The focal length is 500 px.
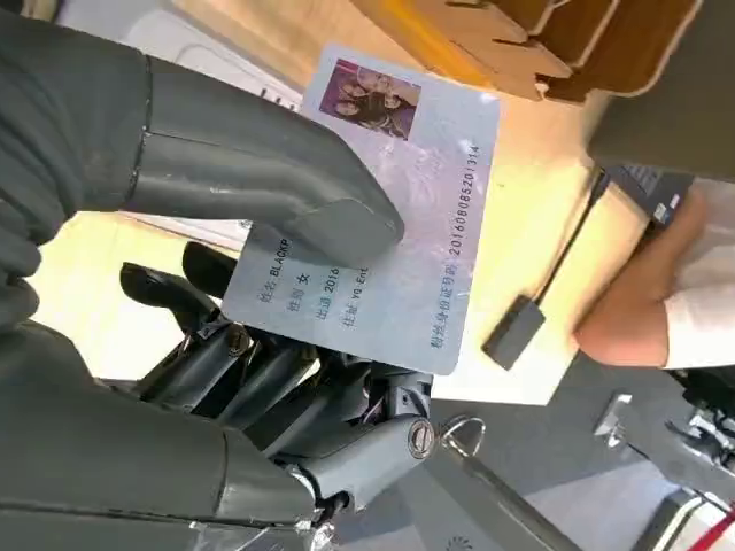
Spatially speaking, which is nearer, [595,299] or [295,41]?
[295,41]

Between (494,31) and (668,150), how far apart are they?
0.789 feet

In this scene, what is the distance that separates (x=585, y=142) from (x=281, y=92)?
1.105 ft

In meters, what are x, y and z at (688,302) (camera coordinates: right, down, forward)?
(0.339, 0.028, 0.508)

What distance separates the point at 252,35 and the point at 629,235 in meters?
0.513

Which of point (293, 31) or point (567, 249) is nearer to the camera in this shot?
point (293, 31)

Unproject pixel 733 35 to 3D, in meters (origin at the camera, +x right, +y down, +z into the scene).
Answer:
(0.266, -0.175, 0.349)

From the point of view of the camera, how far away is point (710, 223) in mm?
573

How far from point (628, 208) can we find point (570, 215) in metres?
0.117

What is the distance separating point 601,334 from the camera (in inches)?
22.05

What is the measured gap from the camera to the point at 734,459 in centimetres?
190.2

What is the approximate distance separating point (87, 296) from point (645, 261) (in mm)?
585

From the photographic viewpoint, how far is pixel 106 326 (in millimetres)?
240

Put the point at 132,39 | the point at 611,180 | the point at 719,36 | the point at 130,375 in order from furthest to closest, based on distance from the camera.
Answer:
the point at 611,180 > the point at 719,36 > the point at 130,375 > the point at 132,39

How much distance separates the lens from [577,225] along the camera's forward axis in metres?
0.484

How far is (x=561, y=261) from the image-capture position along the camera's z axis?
497 mm

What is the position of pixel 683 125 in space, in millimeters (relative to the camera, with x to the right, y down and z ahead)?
(237, -112, 361)

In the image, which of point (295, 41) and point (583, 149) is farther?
point (583, 149)

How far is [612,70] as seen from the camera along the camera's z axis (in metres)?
0.219

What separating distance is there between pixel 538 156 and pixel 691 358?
0.959 feet

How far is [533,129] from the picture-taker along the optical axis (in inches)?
15.72

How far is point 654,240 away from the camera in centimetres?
59.7

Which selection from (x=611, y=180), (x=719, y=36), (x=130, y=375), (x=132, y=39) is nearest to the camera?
(x=132, y=39)
